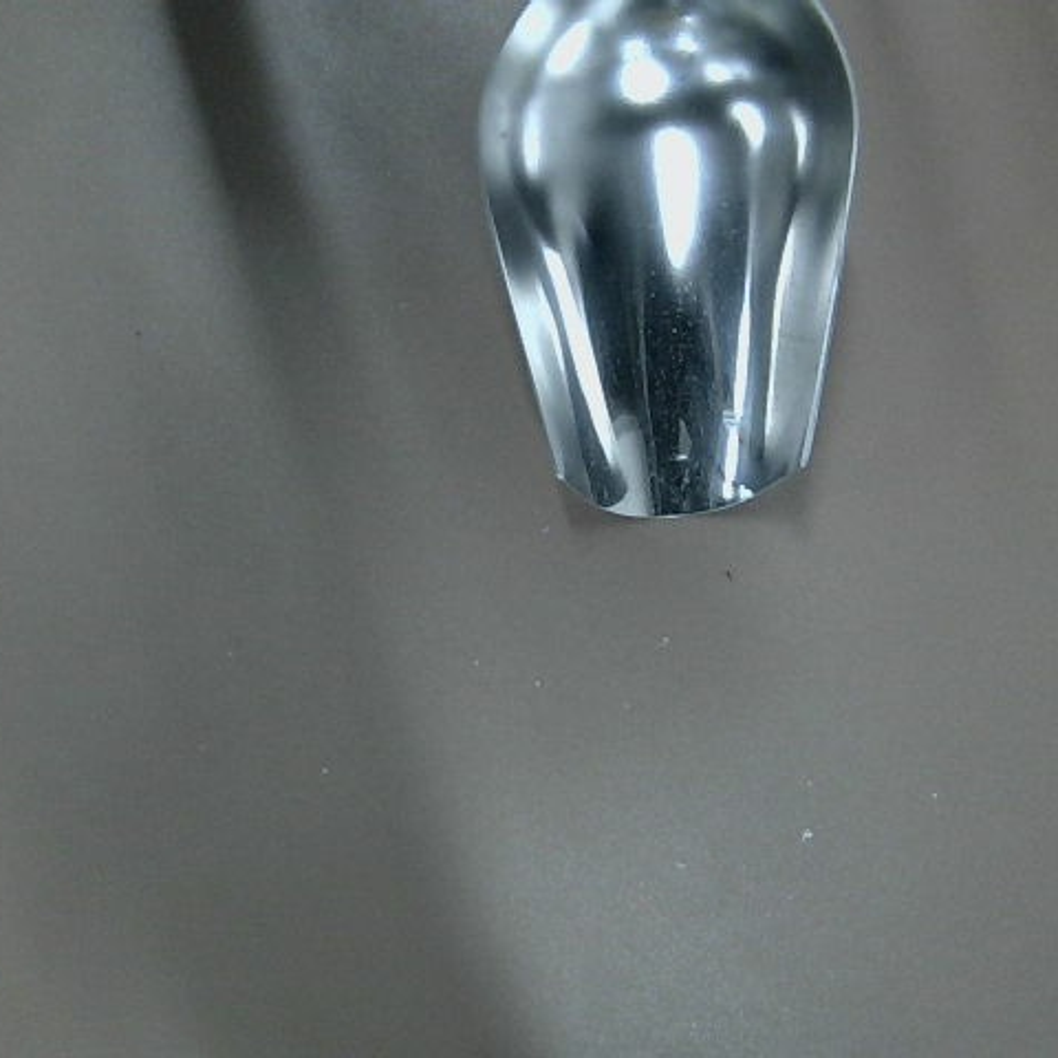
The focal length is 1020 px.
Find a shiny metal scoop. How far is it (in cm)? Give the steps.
Pixel: (671, 137)
Edge pixels: (501, 257), (840, 257)
Size in pixels = 840 − 501 = 339 px
Real size ≈ 9.2 cm
Depth = focal length × real size ÷ size in pixels = 1020 × 9.2 ÷ 339 = 27.7 cm
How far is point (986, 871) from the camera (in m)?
0.300
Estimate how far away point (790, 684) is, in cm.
30.0
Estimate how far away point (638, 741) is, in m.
0.300
